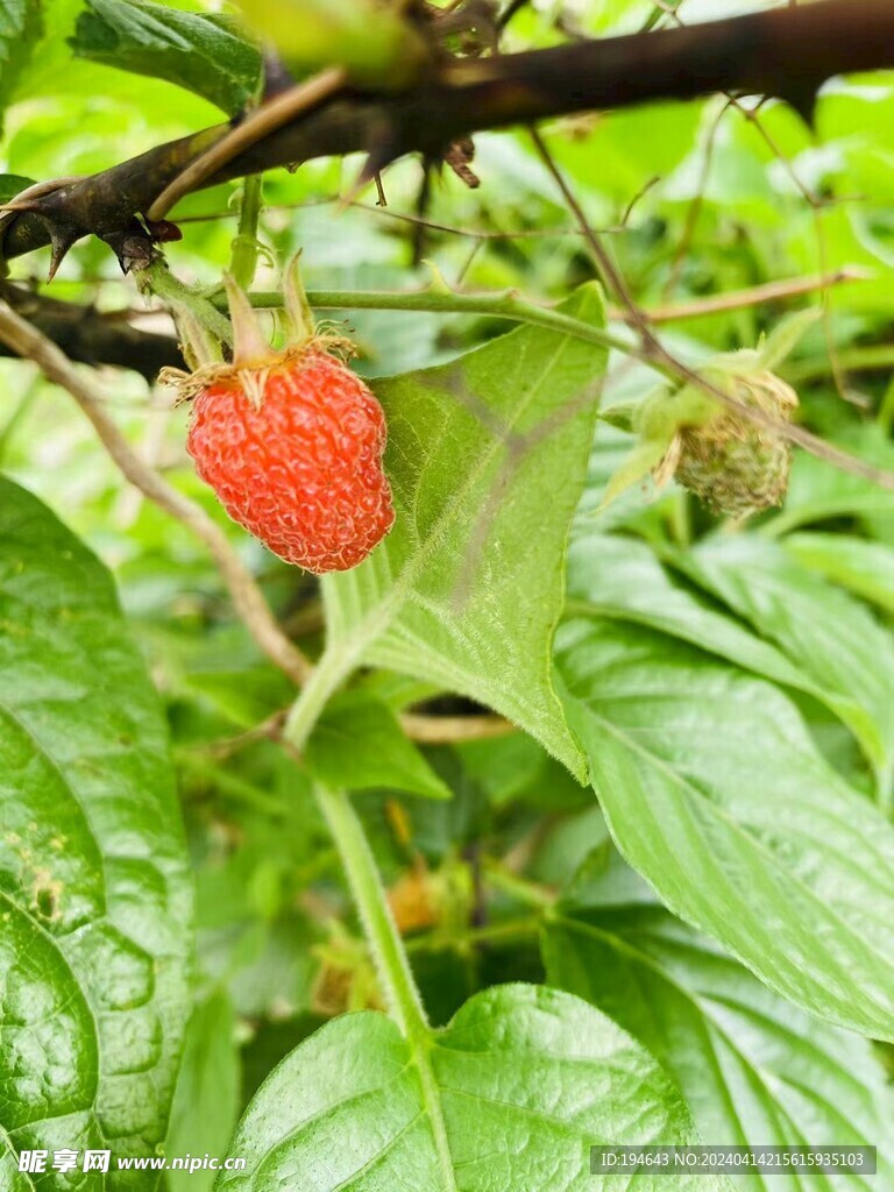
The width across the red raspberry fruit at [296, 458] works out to 0.016 metres.
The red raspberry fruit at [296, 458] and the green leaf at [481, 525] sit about 0.014 metres from each other.
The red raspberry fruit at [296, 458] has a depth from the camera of 0.092 metres.
